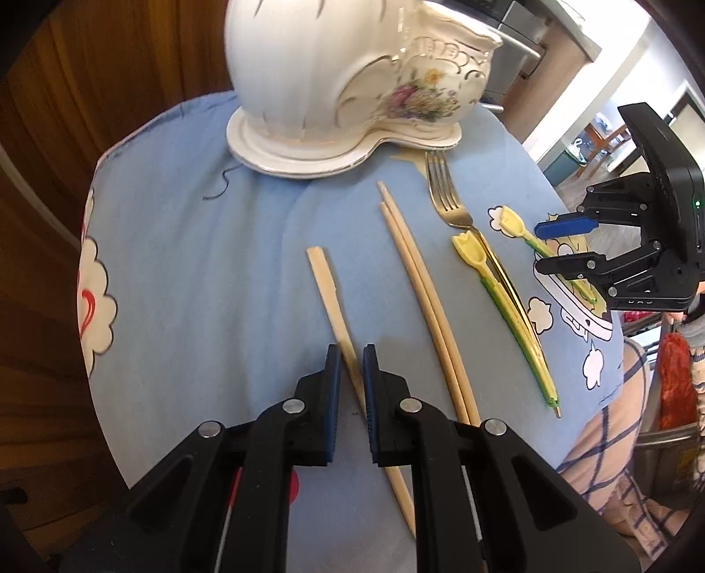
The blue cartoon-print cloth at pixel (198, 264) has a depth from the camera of 12.4 cm.
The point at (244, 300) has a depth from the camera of 12.4 cm.
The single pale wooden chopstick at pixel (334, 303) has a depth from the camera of 13.4 cm.
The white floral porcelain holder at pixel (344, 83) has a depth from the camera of 9.1 cm.
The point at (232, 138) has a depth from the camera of 13.8 cm.
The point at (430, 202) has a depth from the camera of 17.5 cm.
